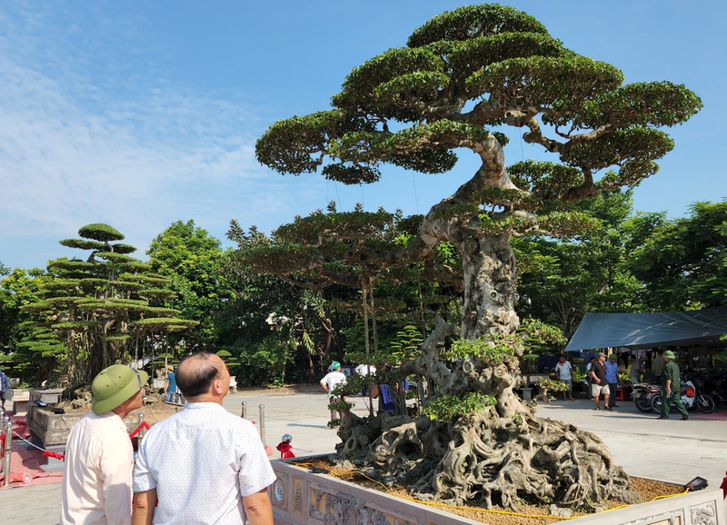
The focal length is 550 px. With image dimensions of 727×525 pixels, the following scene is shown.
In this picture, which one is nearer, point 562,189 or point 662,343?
point 562,189

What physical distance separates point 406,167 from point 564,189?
6.11ft

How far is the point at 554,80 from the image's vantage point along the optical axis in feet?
16.0

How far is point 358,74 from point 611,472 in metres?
4.32

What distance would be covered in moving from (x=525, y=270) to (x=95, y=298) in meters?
12.4

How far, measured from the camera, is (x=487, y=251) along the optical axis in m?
5.49

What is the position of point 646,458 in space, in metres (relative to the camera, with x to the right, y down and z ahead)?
(3.73, 2.58, 7.25)

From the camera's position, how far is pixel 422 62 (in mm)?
5230

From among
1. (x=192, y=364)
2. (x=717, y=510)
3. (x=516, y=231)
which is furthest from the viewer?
(x=516, y=231)

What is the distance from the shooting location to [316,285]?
22.5ft

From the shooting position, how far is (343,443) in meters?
6.02

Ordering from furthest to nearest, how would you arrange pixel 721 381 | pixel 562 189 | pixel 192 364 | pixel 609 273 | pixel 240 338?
pixel 240 338, pixel 609 273, pixel 721 381, pixel 562 189, pixel 192 364

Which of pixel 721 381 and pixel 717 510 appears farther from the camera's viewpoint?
pixel 721 381

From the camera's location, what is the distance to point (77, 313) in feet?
53.1

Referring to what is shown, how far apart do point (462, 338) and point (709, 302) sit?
11698 millimetres

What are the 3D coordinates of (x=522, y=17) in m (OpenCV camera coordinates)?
(1.61, -2.48, 5.57)

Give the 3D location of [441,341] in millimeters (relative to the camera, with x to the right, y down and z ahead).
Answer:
(813, 832, 5758)

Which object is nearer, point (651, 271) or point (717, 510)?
point (717, 510)

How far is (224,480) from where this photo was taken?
194 centimetres

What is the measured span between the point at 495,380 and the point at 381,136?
250 centimetres

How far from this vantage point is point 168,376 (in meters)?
16.7

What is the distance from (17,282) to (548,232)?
34.9 meters

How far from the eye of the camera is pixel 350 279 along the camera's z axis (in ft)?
22.1
